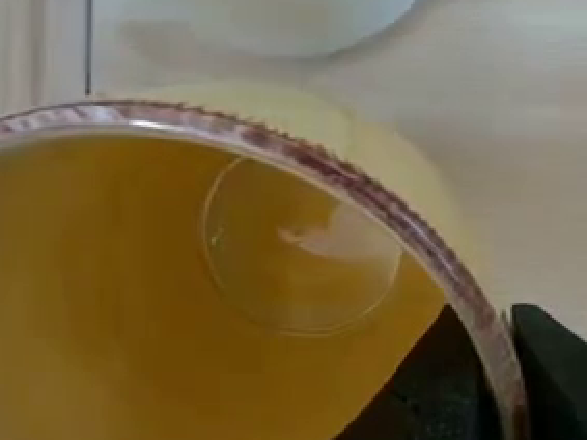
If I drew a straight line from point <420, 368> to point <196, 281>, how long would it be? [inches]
3.2 inches

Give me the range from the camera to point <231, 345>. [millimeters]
149 millimeters

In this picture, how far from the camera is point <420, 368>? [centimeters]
7.9 centimeters

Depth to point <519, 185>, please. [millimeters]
173 millimeters

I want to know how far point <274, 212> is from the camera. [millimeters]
149 millimeters

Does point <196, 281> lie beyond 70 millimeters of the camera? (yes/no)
Yes

